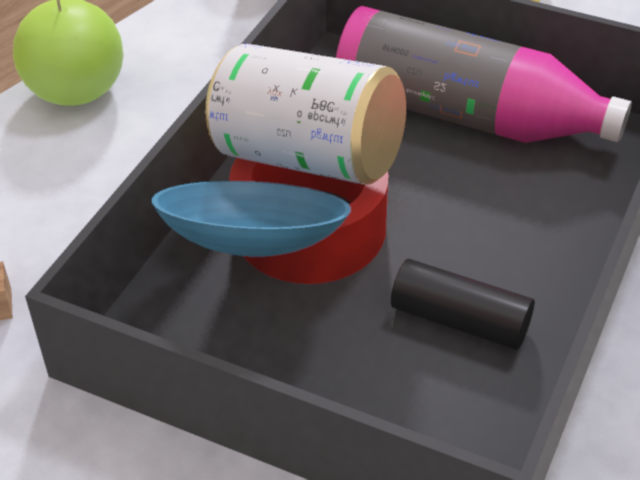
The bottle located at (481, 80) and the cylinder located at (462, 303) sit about 7 inches from each other.
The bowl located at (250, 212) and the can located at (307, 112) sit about 3 inches from each other.
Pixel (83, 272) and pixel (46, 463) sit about 5 inches from each other.
